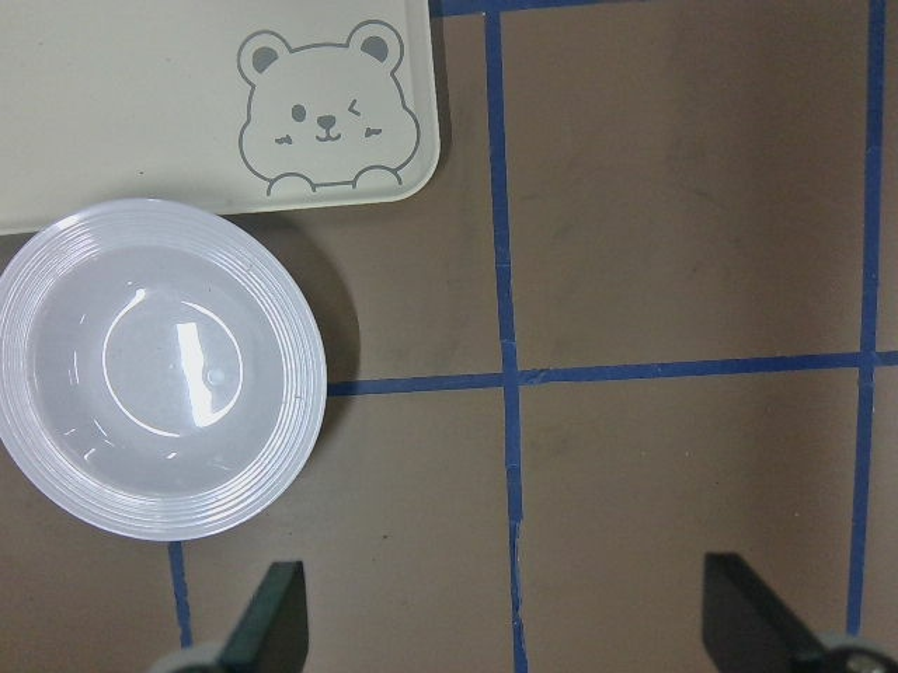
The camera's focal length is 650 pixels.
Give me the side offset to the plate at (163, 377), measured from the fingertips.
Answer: 20.8 centimetres left, approximately.
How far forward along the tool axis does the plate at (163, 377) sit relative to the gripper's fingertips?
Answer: The plate at (163, 377): 28.3 centimetres.
